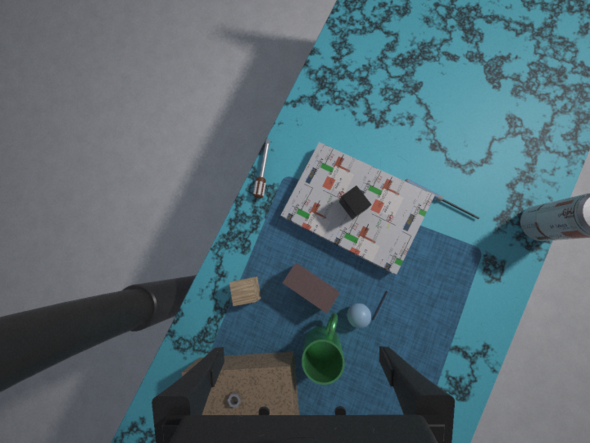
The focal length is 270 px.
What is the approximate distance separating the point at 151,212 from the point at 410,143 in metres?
1.159

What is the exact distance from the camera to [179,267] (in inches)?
48.14

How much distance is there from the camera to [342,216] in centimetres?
51.4

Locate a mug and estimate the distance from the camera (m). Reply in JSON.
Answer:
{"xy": [323, 354], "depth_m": 0.508}

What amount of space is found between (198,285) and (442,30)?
731mm

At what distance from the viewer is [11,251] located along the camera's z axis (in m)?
1.305

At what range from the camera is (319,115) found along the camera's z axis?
1.881ft

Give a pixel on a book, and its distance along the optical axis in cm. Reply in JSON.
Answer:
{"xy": [372, 227], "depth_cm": 50.6}

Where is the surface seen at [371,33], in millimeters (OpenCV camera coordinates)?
(165, -404, 587)

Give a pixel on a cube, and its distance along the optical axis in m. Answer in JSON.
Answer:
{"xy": [245, 291], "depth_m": 0.497}

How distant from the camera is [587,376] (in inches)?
40.53

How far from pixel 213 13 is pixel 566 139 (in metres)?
1.543

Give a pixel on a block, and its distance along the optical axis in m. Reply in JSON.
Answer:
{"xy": [311, 287], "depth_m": 0.472}

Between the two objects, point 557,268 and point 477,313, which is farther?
point 557,268

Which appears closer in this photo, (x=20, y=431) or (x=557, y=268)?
(x=557, y=268)

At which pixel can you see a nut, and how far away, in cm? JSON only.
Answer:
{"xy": [232, 401], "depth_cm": 44.3}

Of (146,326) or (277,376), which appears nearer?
(277,376)

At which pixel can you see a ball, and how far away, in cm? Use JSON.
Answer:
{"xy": [359, 316], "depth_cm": 47.5}

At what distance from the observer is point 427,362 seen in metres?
0.495

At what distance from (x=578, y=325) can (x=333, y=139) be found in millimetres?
1262

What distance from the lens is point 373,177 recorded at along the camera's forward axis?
1.699 ft

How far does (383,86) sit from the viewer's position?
569 mm

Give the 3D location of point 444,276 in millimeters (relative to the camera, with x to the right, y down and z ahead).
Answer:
(280, 102, 511)
